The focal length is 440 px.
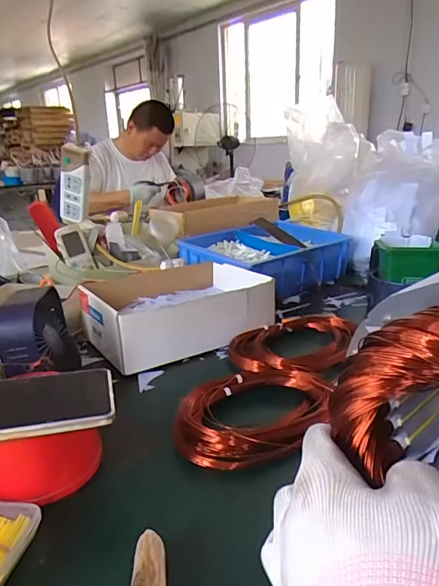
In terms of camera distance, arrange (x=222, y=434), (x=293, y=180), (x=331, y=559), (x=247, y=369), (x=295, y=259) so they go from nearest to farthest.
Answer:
1. (x=331, y=559)
2. (x=222, y=434)
3. (x=247, y=369)
4. (x=295, y=259)
5. (x=293, y=180)

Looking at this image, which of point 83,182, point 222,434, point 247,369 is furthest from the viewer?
point 83,182

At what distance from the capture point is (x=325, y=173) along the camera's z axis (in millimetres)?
1087

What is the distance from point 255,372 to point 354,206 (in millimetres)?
527

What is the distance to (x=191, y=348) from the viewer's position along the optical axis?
1.885 feet

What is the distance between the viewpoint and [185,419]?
0.40 meters

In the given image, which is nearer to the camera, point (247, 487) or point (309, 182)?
point (247, 487)

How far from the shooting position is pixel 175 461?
1.261ft

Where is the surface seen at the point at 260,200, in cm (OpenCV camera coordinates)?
(9.7, -22.1, 104.5)

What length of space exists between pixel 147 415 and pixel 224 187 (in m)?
1.25

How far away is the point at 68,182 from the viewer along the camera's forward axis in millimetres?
960

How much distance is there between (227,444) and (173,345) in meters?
0.20

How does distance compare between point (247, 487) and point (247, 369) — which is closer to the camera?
point (247, 487)

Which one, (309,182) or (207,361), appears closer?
(207,361)

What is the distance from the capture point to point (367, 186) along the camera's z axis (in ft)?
2.92

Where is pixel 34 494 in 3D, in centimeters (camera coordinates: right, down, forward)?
(-14.2, 15.4, 33.0)

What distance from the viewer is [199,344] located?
0.58 metres

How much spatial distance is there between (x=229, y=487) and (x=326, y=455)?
17.2 cm

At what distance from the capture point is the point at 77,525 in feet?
1.05

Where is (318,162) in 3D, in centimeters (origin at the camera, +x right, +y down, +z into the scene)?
(23.7, -31.3, 105.1)

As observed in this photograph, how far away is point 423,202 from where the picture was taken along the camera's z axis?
84.1cm

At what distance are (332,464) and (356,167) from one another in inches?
39.04

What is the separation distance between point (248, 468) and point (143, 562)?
0.432 ft
